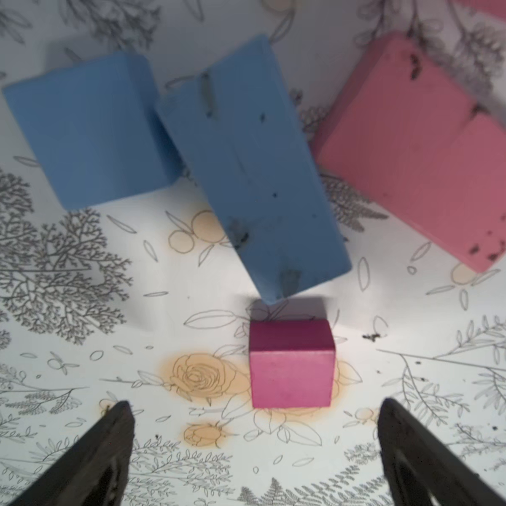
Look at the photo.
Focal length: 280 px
The hand-frame displacement from the fingertips to the pink block @ (291, 348) is 13 mm right, 16 mm up and 10 mm forward.
